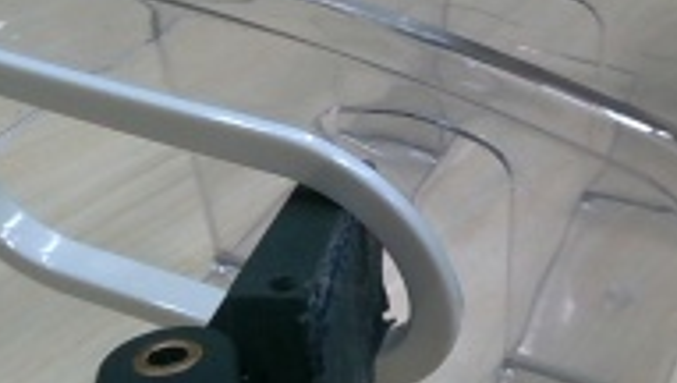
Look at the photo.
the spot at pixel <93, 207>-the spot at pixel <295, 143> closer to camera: the spot at pixel <295, 143>
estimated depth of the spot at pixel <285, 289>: 73 millimeters
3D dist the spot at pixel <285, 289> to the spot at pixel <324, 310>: 4 millimeters
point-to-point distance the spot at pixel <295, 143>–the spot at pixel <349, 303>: 19 millimeters
